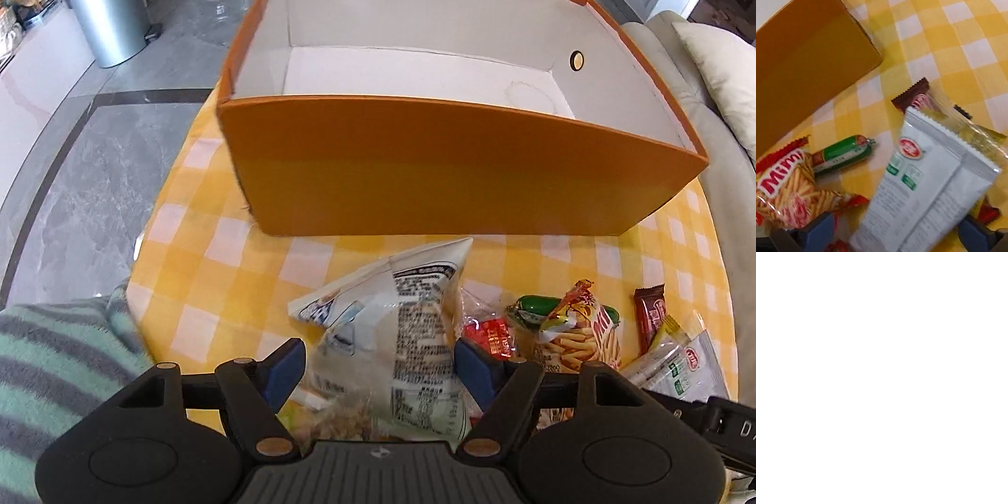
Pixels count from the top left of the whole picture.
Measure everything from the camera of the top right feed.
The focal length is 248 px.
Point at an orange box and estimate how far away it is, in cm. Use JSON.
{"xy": [768, 84], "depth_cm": 19.0}
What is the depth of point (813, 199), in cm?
16.8
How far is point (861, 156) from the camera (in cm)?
20.9
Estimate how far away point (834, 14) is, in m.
0.17
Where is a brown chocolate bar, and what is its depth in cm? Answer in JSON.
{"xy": [914, 94], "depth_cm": 20.5}
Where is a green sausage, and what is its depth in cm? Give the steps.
Position in the image: (841, 154)
Opposite edges: (838, 142), (848, 165)
Size in the image = √((848 − 838)² + (165 − 142)²) = 25 px
Physical size ≈ 2.2 cm
Distance from the camera = focal length × physical size / size in the image = 248 × 2.2 / 25 = 21.8 cm
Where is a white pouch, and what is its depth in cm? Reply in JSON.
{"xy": [927, 183], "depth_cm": 14.2}
